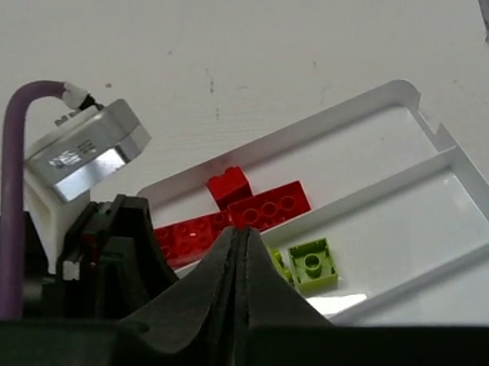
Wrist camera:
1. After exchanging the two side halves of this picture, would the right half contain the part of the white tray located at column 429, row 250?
no
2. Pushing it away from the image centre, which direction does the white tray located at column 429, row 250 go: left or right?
right
